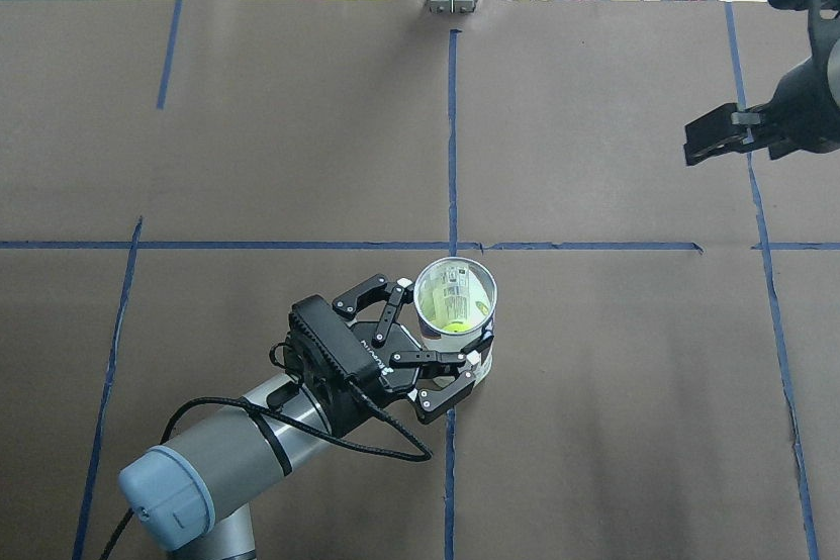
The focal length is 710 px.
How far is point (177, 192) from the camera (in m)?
0.92
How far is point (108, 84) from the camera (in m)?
0.98
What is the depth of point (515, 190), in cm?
92.9
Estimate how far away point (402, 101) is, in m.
0.98
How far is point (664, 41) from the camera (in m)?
1.02
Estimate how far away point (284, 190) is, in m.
0.93
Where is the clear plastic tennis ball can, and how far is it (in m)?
(455, 291), 0.714 m
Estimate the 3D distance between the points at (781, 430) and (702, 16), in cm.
61.1
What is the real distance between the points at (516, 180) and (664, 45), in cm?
31.5
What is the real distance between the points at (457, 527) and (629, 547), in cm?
18.8
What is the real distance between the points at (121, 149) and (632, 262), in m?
0.69
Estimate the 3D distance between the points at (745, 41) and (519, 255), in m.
0.48
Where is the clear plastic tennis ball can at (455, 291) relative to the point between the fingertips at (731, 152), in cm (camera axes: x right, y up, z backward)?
-26.9, -13.4, -2.6
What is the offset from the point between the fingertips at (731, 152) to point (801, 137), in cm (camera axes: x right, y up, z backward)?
0.5, -2.2, 13.3
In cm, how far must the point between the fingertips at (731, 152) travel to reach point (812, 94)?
16.5
